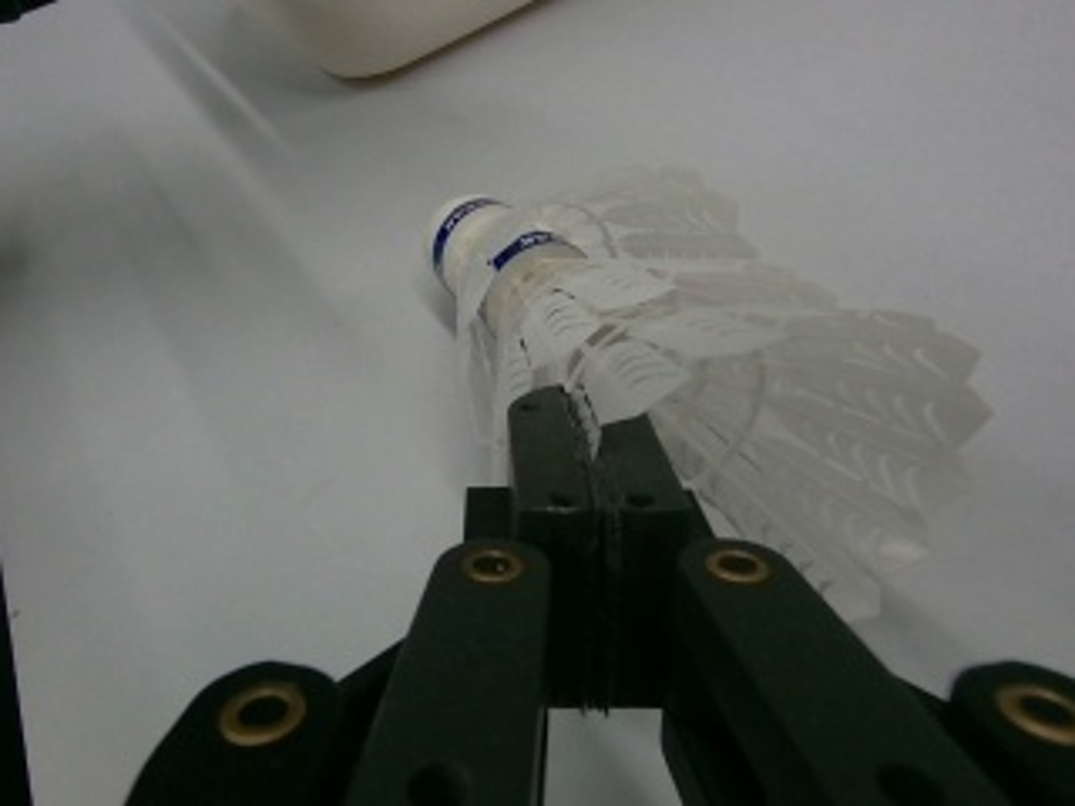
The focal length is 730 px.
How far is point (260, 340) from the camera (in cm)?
19.9
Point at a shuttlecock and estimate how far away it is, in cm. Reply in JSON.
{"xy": [818, 411], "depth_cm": 11.0}
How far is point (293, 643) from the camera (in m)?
0.14
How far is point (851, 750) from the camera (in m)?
0.05
